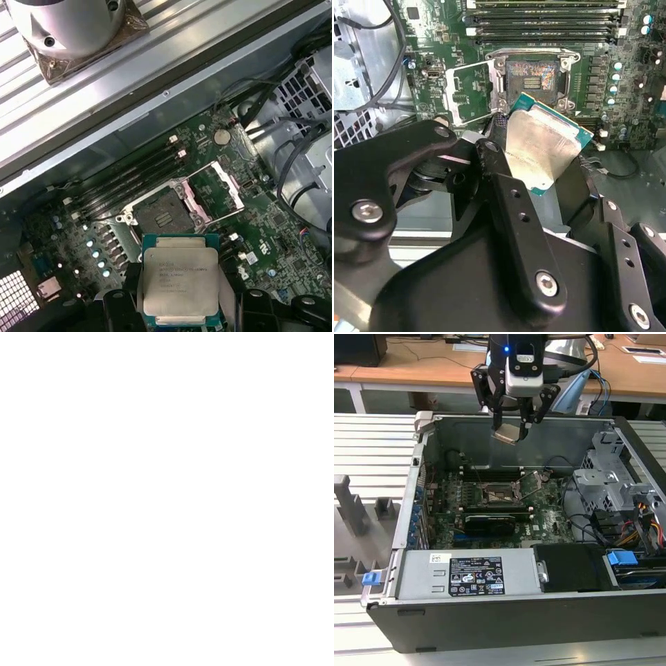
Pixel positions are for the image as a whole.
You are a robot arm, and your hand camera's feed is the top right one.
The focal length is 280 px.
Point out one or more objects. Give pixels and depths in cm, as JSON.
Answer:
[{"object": "tilted cpu", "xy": [541, 148], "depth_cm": 14.6}]

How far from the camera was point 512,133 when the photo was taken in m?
0.142

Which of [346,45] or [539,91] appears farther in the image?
[539,91]

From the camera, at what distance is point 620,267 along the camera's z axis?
0.077 m

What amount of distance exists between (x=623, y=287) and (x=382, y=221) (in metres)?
0.062

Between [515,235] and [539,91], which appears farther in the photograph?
[539,91]

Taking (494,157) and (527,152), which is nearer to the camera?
(494,157)

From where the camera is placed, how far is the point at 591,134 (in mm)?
141

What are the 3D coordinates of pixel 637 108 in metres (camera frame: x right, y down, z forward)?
(0.164, -0.069, 0.317)

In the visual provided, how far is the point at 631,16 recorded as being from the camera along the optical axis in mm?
260

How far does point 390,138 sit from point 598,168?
0.288 metres

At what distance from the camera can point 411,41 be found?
0.296 m

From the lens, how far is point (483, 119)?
0.343 m

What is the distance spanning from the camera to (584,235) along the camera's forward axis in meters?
0.107

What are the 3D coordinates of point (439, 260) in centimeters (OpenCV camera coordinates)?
(-1.4, 2.2, 6.4)

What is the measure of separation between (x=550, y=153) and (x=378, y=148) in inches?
3.54

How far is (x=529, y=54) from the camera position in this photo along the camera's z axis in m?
0.291
